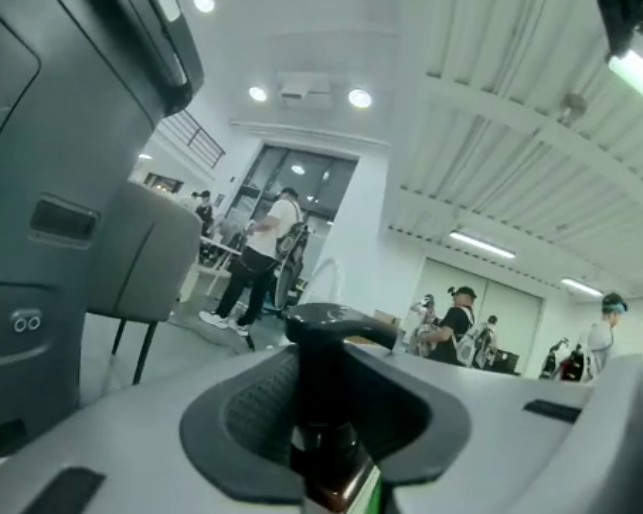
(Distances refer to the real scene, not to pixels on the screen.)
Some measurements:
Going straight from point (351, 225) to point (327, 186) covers 1.36 m.
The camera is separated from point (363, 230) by 4.82 m.
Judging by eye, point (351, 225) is 4.87 m from the camera.
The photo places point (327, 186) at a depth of 5.38 m.
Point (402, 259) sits 4.65 m from the camera.
